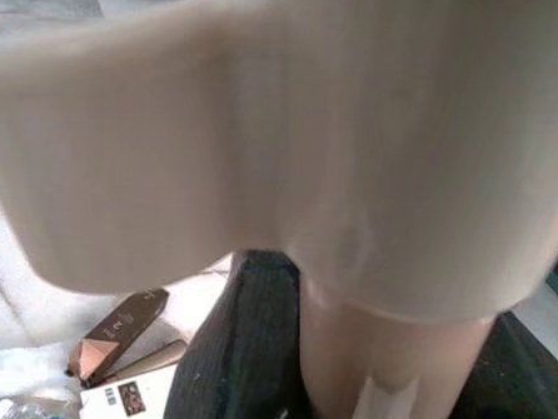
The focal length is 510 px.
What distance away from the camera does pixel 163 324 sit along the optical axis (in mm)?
818

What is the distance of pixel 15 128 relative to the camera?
0.195 ft

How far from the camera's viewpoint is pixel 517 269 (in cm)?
6.4

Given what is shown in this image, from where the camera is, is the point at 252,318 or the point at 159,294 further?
the point at 159,294

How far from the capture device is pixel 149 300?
79.4 cm

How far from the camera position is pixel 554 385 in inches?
2.51

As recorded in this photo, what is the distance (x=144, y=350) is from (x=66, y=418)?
152 millimetres

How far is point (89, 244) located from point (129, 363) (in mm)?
736

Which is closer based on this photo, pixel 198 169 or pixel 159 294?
pixel 198 169

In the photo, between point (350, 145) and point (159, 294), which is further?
point (159, 294)

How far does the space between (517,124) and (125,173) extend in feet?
0.15

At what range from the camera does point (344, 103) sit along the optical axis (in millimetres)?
54

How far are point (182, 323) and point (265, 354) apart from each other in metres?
0.81

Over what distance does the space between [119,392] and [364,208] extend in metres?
0.71

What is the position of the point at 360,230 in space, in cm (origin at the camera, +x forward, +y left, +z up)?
(6.0, -1.0, -0.3)

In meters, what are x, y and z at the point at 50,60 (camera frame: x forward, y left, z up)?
(0.055, 0.025, 0.016)

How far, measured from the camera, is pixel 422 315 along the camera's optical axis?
0.207 ft

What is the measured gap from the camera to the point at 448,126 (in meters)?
0.05

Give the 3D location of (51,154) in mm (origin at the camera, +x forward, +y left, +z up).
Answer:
(61, 27, 7)

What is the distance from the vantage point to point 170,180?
63mm

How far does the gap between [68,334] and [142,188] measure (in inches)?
30.83
